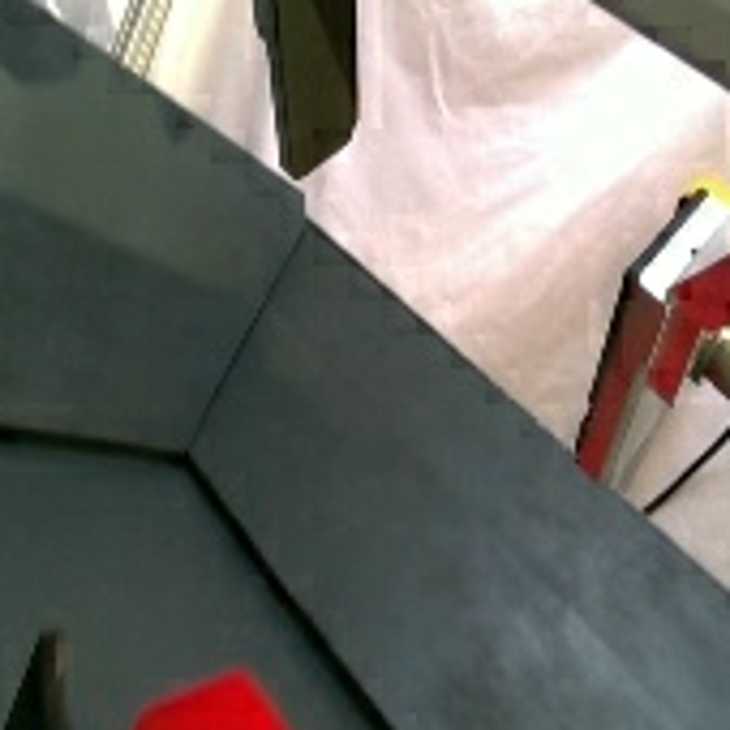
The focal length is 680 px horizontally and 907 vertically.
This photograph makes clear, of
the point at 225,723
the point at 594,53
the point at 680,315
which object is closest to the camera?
the point at 680,315

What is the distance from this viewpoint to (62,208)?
1.401 feet

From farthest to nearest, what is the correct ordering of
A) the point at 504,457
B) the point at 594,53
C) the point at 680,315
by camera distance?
the point at 594,53 → the point at 504,457 → the point at 680,315

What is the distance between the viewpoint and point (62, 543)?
1.139 feet

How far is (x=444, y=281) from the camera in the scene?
656 millimetres

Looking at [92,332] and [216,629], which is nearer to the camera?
[216,629]

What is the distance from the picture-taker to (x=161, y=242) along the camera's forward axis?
1.593 ft

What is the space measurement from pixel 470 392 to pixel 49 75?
321mm

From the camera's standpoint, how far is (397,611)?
404 millimetres

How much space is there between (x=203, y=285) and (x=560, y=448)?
0.912ft

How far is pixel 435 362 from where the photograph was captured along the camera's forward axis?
522 mm

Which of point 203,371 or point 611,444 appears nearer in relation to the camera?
point 611,444

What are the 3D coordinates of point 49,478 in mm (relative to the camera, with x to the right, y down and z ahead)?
(-176, 48, 383)

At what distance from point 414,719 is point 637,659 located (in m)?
0.134

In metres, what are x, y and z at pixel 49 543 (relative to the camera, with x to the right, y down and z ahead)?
(-0.157, 0.067, 0.341)

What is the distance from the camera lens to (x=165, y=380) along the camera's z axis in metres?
0.474

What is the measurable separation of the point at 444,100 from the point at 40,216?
1.413 feet

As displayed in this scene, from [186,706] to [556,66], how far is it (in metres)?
0.611

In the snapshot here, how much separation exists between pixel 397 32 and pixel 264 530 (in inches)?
19.07

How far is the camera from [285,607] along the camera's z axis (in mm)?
423

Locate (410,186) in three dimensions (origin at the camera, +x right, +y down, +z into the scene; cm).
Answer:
(4.8, -14.0, 71.3)

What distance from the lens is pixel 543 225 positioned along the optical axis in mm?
613

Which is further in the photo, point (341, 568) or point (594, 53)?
point (594, 53)
